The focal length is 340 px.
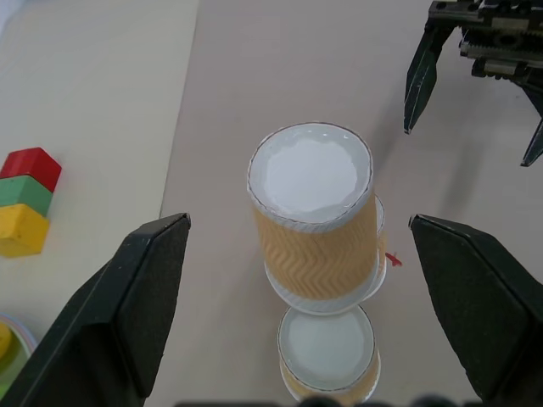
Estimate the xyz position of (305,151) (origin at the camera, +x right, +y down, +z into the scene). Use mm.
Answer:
(15, -22, 142)

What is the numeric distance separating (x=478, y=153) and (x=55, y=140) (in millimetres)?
508

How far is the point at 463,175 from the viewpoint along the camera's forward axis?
1.023 ft

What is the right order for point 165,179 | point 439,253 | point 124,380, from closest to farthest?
point 124,380
point 439,253
point 165,179

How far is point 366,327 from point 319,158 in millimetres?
99

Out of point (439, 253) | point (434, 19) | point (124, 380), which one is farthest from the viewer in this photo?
point (434, 19)

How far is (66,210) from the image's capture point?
0.375 meters

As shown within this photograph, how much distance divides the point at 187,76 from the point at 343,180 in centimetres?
41.1

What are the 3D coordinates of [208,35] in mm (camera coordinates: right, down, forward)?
(-98, -267, 526)

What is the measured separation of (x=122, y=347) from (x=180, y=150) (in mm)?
356

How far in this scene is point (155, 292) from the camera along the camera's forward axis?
0.240 feet

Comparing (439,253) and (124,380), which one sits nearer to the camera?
(124,380)

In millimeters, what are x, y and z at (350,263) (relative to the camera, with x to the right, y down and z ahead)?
(35, 26, 146)

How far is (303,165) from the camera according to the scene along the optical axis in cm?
13.8

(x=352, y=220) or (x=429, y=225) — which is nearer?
(x=429, y=225)

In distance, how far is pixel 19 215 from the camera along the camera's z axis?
0.334 m

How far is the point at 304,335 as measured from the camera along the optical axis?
18.2 cm

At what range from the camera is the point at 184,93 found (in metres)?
0.454

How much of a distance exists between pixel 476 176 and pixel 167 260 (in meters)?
0.316

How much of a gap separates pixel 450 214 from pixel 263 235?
21.8 centimetres

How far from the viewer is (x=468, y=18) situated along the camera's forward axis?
0.685 feet

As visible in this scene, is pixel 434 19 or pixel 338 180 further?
pixel 434 19

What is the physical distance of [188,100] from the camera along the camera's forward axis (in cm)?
44.4
